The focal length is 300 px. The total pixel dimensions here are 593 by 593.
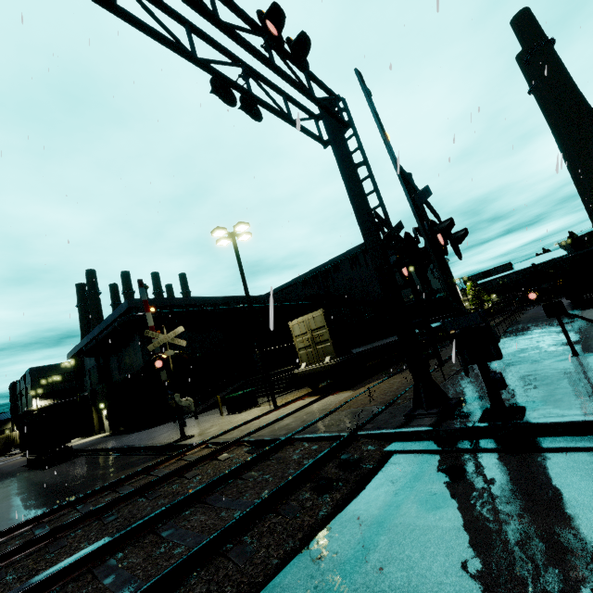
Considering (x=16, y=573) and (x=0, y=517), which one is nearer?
(x=16, y=573)

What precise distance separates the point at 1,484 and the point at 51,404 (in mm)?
53604

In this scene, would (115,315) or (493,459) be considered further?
(115,315)

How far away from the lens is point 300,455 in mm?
6930

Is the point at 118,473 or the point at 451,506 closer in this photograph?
the point at 451,506

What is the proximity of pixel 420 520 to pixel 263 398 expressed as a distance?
18880mm

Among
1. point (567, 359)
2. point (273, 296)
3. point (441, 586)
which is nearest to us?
point (441, 586)

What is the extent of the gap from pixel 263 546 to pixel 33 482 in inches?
707

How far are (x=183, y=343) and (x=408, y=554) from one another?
13.1 meters

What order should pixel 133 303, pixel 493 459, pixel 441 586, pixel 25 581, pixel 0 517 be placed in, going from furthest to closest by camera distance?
pixel 133 303, pixel 0 517, pixel 25 581, pixel 493 459, pixel 441 586

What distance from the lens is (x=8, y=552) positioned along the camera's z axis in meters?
5.50

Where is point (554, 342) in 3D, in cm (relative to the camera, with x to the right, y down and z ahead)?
(1137, 202, 1306)

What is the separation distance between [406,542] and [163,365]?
1219 cm

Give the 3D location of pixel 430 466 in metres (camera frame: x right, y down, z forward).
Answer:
(2.22, 2.82, 4.93)

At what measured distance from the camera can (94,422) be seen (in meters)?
33.8

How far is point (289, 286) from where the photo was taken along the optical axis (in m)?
54.3

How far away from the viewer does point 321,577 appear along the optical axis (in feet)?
10.4

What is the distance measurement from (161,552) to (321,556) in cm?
260

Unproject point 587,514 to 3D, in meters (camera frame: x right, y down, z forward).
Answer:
(2.95, 2.21, 3.00)

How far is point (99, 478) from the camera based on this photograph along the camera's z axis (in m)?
11.4

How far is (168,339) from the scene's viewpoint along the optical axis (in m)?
13.8

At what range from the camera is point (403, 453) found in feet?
18.8

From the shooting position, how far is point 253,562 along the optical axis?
11.9 ft
